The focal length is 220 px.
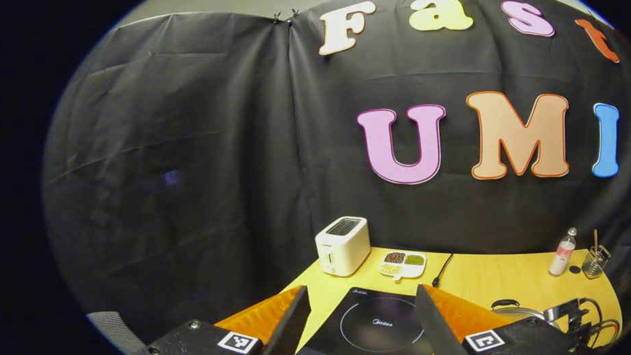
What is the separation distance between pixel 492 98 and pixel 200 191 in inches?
39.40

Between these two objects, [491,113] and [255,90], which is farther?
[255,90]

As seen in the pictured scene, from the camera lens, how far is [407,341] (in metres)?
0.306

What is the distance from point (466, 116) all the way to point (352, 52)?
491 mm

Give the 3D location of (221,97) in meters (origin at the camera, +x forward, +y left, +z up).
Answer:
(0.715, 0.366, 0.337)

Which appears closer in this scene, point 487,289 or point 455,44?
point 487,289

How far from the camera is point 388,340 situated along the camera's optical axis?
324mm

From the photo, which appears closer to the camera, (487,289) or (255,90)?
(487,289)

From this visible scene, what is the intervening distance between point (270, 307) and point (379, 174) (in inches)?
28.53

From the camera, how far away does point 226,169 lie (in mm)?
729

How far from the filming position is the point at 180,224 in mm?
610

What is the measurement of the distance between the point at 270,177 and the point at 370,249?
532mm

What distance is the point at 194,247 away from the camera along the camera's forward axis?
2.064 feet

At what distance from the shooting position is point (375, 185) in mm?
800

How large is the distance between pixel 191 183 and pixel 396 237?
2.660 ft

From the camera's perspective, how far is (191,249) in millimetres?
622

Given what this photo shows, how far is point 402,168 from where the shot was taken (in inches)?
28.27

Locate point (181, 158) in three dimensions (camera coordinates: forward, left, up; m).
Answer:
(0.626, 0.454, 0.080)

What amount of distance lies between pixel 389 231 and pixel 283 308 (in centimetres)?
80.2

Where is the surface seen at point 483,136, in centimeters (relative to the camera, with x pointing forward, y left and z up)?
(52.5, -51.5, 16.3)

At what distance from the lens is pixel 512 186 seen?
499 millimetres

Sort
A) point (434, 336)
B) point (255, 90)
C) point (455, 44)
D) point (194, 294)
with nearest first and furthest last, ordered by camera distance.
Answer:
1. point (434, 336)
2. point (455, 44)
3. point (194, 294)
4. point (255, 90)

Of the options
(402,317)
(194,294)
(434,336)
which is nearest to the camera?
(434,336)
